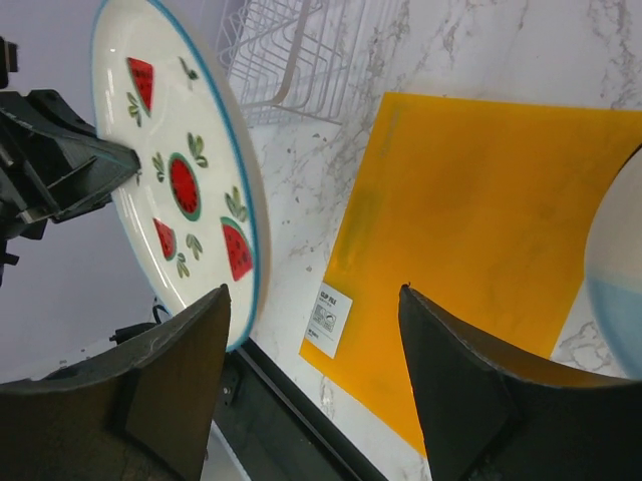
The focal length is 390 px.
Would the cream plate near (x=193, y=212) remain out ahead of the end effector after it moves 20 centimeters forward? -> No
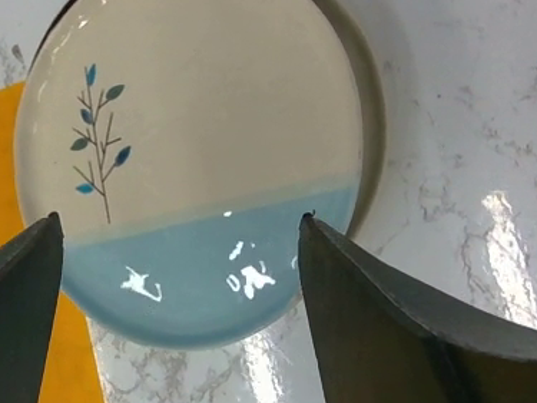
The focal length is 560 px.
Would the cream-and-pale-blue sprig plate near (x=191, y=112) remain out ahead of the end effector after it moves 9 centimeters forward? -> Yes
